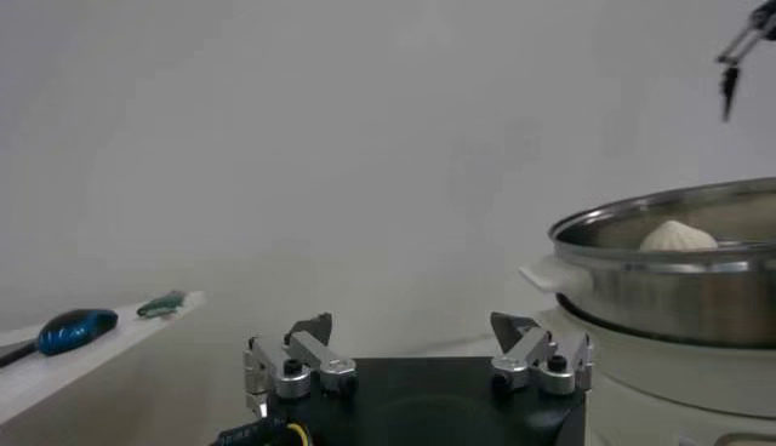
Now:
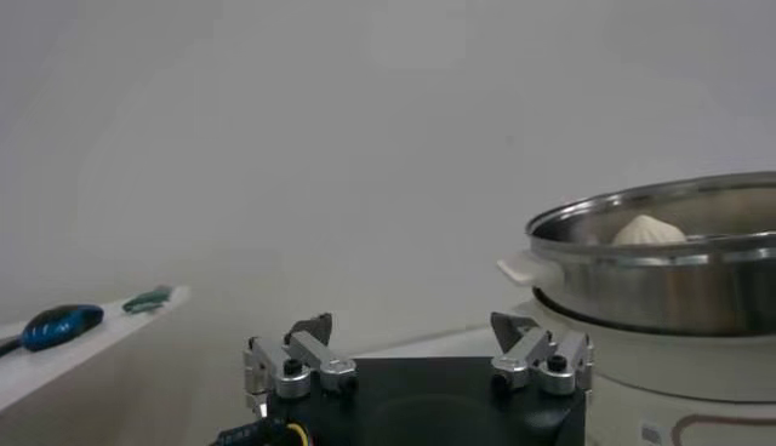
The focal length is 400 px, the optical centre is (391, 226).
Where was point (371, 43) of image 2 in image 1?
[386, 45]
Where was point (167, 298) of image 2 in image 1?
[181, 304]
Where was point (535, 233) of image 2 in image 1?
[559, 237]
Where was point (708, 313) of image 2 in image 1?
[750, 323]
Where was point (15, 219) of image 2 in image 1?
[33, 223]
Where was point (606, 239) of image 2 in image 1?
[633, 244]
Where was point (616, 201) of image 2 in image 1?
[643, 206]
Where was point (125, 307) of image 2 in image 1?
[139, 311]
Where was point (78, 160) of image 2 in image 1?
[94, 164]
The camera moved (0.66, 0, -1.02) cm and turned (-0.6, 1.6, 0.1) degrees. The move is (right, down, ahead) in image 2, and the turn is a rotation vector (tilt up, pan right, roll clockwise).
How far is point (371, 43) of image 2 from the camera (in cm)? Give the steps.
In image 1: (386, 45)
Lens distortion: small
Without the rotation = (386, 45) rotated by (0.6, -1.6, -0.1) degrees = (374, 40)
Parallax in x = 374 - 371 = 3 px, too small to triangulate
Estimated depth: about 63.9 cm
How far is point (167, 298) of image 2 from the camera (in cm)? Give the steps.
In image 1: (181, 304)
Lens distortion: small
Without the rotation = (181, 304) rotated by (0.6, -1.6, -0.1) degrees = (167, 301)
Parallax in y = 301 - 298 = 3 px, too small to triangulate
Estimated depth: about 55.0 cm
